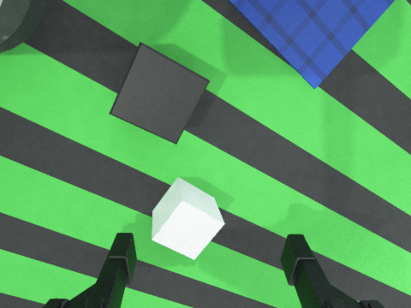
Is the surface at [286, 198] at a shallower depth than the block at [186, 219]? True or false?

False

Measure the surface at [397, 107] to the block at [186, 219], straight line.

Around 138 millimeters

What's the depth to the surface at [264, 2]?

Around 119 millimeters

